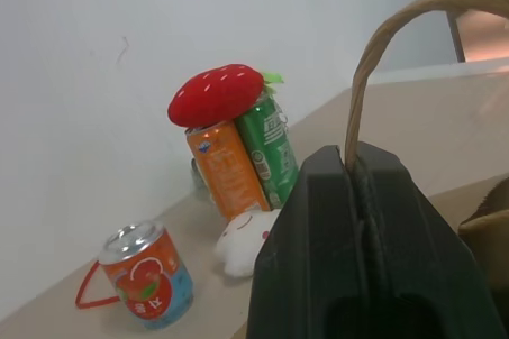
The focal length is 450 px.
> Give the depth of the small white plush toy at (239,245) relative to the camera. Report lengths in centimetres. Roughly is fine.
45 cm
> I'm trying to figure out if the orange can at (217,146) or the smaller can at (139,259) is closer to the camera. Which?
The smaller can
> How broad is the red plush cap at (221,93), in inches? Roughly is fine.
2 in
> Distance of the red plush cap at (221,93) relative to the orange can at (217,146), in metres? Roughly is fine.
0.06 m
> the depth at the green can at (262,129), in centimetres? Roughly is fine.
53 cm
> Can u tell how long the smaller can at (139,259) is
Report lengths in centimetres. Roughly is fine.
10 cm
